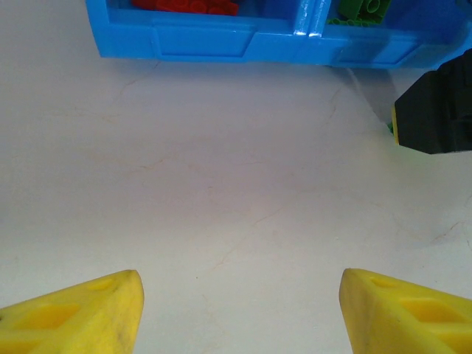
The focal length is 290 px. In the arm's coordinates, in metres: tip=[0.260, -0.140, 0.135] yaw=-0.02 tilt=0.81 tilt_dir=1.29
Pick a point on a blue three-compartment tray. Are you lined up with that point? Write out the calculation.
Blue three-compartment tray: at (422, 33)
Spot straight below the gripper: (197, 280)
Gap right in the picture: about 0.177 m
Gap up in the picture: about 0.196 m
Picture right, in the arm's axes = (cos(yaw), sin(yaw)) = (cos(-0.02), sin(-0.02)) = (1.000, -0.020)
Picture up, in the arm's axes = (-sin(yaw), cos(yaw)) = (0.020, 1.000)
Move = gap right * picture right + gap up * picture up = 0.177 * (1.000, -0.020) + 0.196 * (0.020, 1.000) = (0.181, 0.192) m
Target = tip + move = (0.260, -0.140) + (0.181, 0.192) = (0.441, 0.052) m
Distance to move = sqrt(0.181^2 + 0.192^2) = 0.264 m
Lined up (within 0.02 m)? 0.264 >= 0.02, so no
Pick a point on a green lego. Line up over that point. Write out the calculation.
Green lego: at (371, 11)
Spot straight below the gripper: (197, 280)
Gap right in the picture: about 0.162 m
Gap up in the picture: about 0.251 m
Picture right, in the arm's axes = (cos(yaw), sin(yaw)) = (cos(-0.02), sin(-0.02)) = (1.000, -0.020)
Picture up, in the arm's axes = (-sin(yaw), cos(yaw)) = (0.020, 1.000)
Move = gap right * picture right + gap up * picture up = 0.162 * (1.000, -0.020) + 0.251 * (0.020, 1.000) = (0.167, 0.248) m
Target = tip + move = (0.260, -0.140) + (0.167, 0.248) = (0.427, 0.108) m
Distance to move = sqrt(0.167^2 + 0.248^2) = 0.299 m
Lined up already (within 0.02 m)? 0.299 >= 0.02, so no
